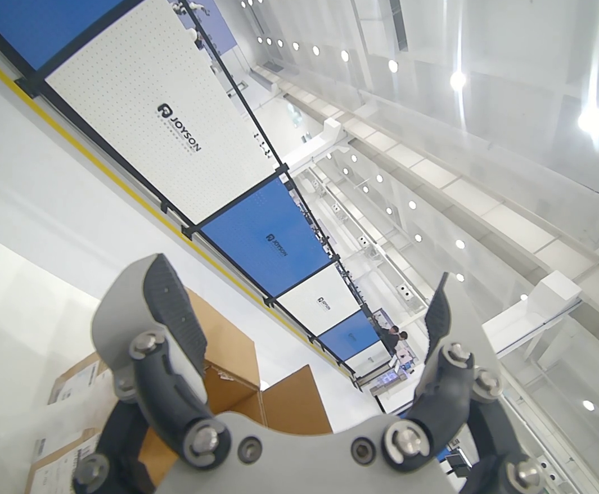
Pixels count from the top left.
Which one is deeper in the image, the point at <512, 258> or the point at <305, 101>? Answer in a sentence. Checking the point at <305, 101> against the point at <512, 258>, the farther from the camera turns out to be the point at <305, 101>.
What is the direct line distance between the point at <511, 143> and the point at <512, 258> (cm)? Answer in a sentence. Taking depth into account, the point at <511, 143> and the point at <512, 258> are 281 cm apart.
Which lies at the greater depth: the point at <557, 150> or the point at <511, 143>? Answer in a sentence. Looking at the point at <557, 150> and the point at <511, 143>, the one further back is the point at <511, 143>.
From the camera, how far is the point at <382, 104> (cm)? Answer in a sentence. Seen from the camera, the point at <382, 104> lies at a depth of 846 cm.
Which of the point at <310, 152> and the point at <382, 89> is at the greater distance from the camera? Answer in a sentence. In this photo, of the point at <310, 152> and the point at <382, 89>, the more distant one is the point at <310, 152>.
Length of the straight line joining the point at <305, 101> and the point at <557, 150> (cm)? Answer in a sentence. Between the point at <305, 101> and the point at <557, 150>, the distance is 789 cm.
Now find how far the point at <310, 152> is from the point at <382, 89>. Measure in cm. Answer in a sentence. The vector from the point at <382, 89> to the point at <310, 152> has a length of 292 cm.
